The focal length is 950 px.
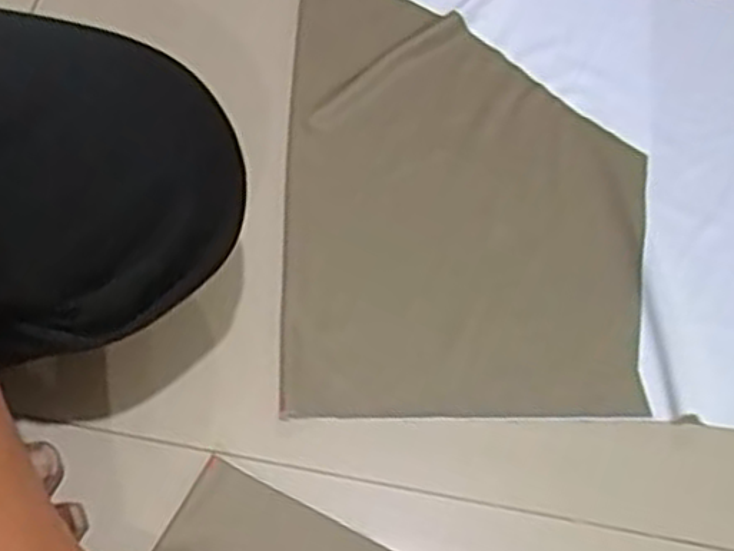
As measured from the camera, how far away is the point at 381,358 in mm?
539

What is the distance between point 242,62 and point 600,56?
242 millimetres

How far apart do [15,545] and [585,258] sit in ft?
1.136

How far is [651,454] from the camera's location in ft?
1.698

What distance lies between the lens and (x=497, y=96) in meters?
0.611

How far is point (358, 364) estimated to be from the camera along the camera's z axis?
0.536 meters

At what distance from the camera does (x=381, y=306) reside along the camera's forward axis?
1.809ft

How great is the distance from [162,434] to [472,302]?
19.0 centimetres

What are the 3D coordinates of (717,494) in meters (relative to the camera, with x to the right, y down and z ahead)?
(0.188, 0.116, 0.507)

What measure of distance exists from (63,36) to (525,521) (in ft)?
1.105

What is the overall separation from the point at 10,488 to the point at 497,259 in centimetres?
29.8

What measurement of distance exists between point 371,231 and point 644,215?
0.567 feet

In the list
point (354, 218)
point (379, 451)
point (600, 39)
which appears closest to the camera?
point (379, 451)

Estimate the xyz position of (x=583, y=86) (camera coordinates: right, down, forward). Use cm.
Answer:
(14.6, -12.8, 62.9)

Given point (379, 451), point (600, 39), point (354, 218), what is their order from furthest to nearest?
point (600, 39) → point (354, 218) → point (379, 451)

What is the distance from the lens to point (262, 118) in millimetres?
610

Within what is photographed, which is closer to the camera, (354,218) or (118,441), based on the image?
(118,441)

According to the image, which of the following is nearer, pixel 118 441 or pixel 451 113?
pixel 118 441

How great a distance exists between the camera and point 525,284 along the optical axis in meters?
0.559

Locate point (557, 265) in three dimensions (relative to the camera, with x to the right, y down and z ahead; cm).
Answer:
(11.4, -0.7, 56.4)

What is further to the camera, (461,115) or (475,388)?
(461,115)

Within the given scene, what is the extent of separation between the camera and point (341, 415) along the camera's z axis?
1.717ft

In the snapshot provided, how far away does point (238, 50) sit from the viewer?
0.631m
